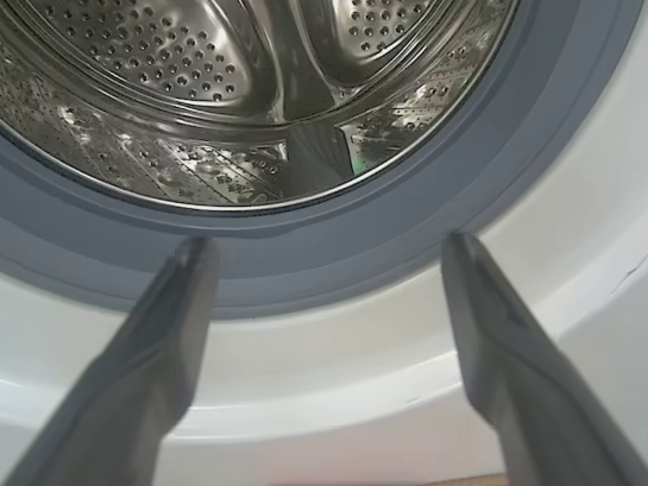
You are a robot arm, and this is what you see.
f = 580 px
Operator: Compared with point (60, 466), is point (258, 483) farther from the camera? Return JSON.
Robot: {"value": true}
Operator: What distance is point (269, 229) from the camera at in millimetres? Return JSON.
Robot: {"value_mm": 335}
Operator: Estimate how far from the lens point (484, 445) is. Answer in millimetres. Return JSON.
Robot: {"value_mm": 391}
